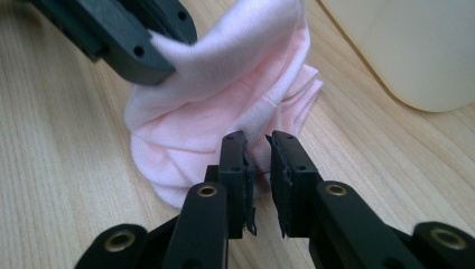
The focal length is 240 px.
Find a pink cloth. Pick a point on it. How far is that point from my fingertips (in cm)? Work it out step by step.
Where the fingertips would meet: at (256, 148), depth ≈ 11.2 cm
Pink cloth: at (243, 85), depth ≈ 10.6 cm
Ahead = object depth − fingertip depth = 10.6 − 11.2 = -0.6 cm
Right of the fingertips ≈ -0.6 cm
Down from the fingertips ≈ -2.8 cm
Distance = √(ahead² + right² + down²) = √((-0.6)² + (-0.6)² + (-2.8)²) = 2.9 cm
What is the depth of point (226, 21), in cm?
7.7
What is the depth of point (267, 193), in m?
0.10
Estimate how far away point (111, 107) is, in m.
0.13
